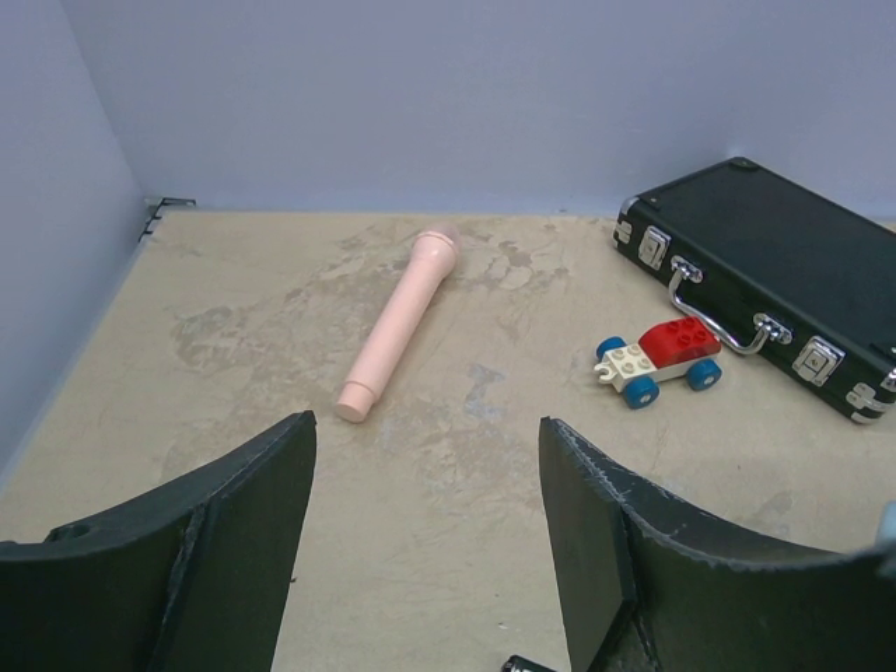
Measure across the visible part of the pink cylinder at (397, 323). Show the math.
True size ≈ 3.2 cm
Opposite edges: (381, 315), (413, 331)
Apparent size = √((413 - 381)² + (331 - 315)²) = 36 px
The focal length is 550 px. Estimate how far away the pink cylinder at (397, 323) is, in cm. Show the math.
Distance from the camera = focal length · true size / apparent size = 550 · 3.2 / 36 = 48.9 cm
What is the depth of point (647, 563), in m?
0.070
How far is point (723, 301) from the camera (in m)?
0.508
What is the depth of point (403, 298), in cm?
49.0
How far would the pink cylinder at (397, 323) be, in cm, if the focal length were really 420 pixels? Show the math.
Distance from the camera = focal length · true size / apparent size = 420 · 3.2 / 36 = 37.3 cm
